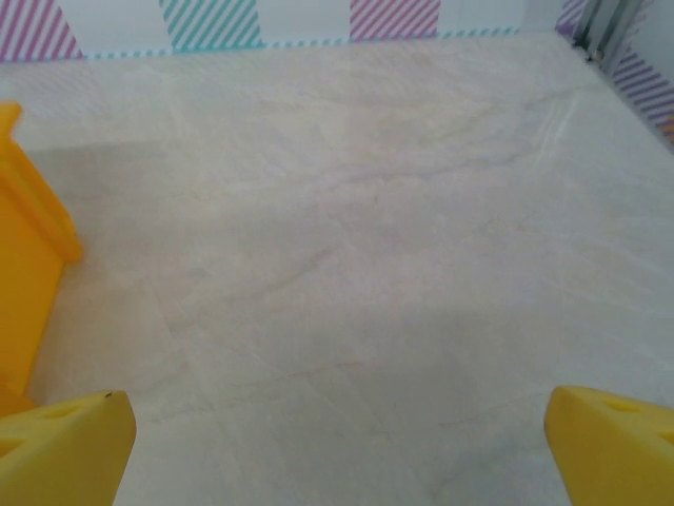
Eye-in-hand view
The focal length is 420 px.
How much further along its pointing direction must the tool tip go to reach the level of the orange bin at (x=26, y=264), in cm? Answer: Around 9.9 centimeters
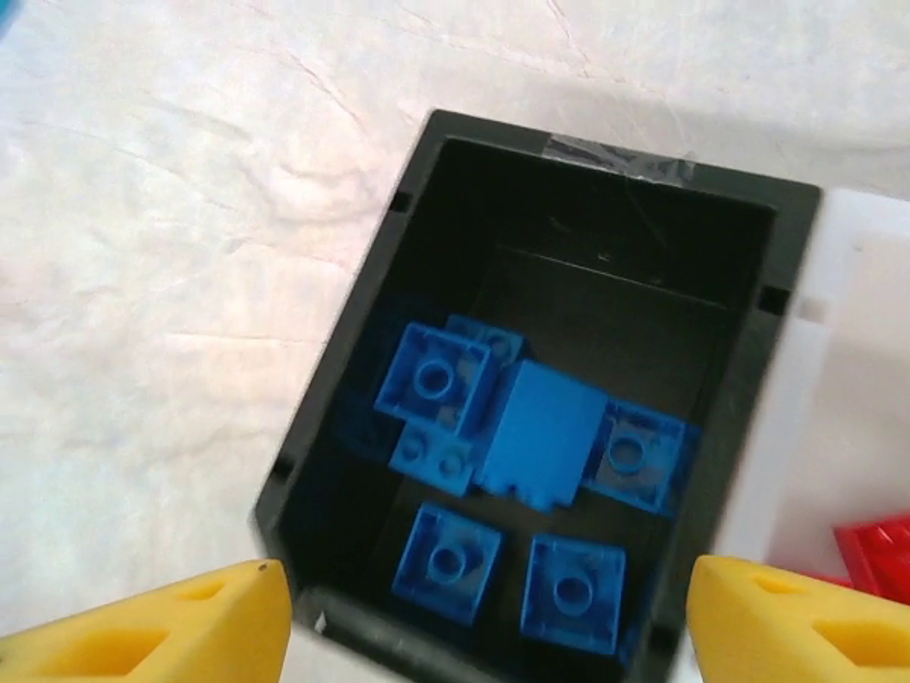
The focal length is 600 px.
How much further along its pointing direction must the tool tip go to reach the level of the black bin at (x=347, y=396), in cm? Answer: Around 9.4 centimeters
